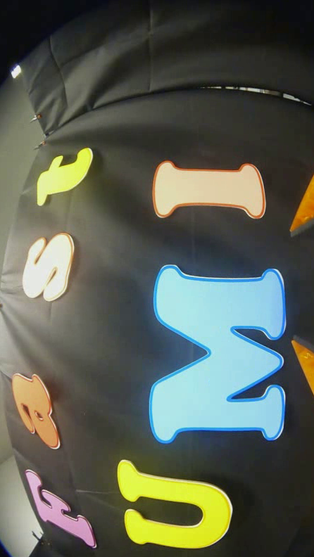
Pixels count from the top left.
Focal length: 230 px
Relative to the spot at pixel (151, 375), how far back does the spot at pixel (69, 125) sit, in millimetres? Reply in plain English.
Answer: My estimate is 281 millimeters.
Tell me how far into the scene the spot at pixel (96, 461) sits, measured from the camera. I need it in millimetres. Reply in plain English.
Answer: Close to 370 millimeters.
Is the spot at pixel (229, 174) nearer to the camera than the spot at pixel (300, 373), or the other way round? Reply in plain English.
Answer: The nearer one is the spot at pixel (300, 373).
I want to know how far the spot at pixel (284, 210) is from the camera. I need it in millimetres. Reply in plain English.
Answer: The camera is 400 millimeters from the spot at pixel (284, 210).
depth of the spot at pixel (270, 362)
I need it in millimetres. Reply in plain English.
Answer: The depth is 333 millimeters.
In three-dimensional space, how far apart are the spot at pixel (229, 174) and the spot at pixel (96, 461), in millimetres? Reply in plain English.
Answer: Roughly 755 millimeters.
